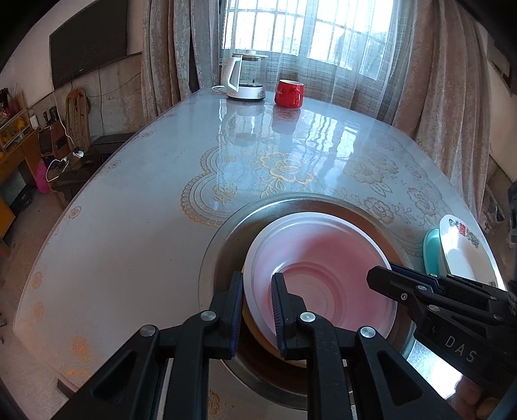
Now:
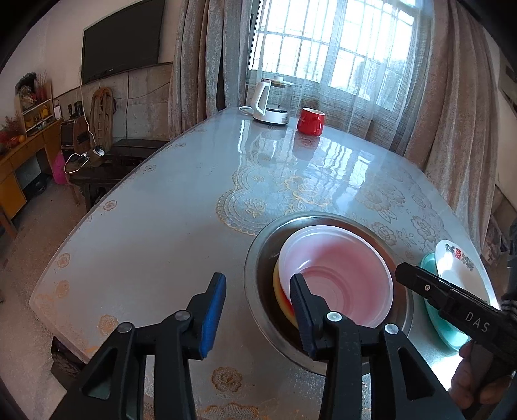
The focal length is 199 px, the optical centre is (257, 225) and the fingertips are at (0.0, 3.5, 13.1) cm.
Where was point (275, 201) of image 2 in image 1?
[248, 183]
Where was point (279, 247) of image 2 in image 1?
[251, 239]
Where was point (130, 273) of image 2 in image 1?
[96, 287]
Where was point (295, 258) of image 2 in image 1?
[275, 254]
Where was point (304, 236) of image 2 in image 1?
[284, 227]
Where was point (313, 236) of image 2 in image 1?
[295, 227]
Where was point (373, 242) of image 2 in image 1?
[365, 225]
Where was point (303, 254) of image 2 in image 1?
[285, 249]
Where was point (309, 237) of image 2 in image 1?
[290, 228]
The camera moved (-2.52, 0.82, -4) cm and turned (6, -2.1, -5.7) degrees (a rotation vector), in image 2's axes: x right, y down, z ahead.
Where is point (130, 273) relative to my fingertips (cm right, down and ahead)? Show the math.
In image 1: (96, 287)
Lens distortion: too large to triangulate
Estimated depth ≈ 18.6 cm
Right of the camera ≈ -14.2 cm
Down from the camera ≈ 5.3 cm
From the fingertips = (right, down, depth) - fingertips = (-14.2, 5.3, 18.6) - (0.0, 3.5, 13.1) = (-14.2, 1.8, 5.5) cm
Would closing now pinch that exact spot? no
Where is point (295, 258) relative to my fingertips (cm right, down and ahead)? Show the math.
In image 1: (275, 254)
Lens distortion: small
Corrected for the turn = (275, 254) rotated by (-6, 2.1, 5.7) degrees = (279, 278)
Parallax in y = 278 - 258 = 20 px
Pixels from centre = 278 - 225 = 53 px
Depth = (focal length * move down - pixels from centre * move ahead) / parallax = (199 * 0.82 - 53 * (-4)) / 20 = (163.18 - (-212)) / 20 = 375.18 / 20 = 18.8 cm
Right of the camera = (x - centre x) * depth / focal length = (295 - 257) * 18.8 / 199 = 3.6 cm
Down from the camera = (y - centre y) * depth / focal length = (258 - 225) * 18.8 / 199 = 3.1 cm
From the fingertips = (right, down, depth) - fingertips = (3.6, 3.1, 18.8) - (0.0, 3.5, 13.1) = (3.6, -0.4, 5.7) cm
Would closing now pinch that exact spot? no
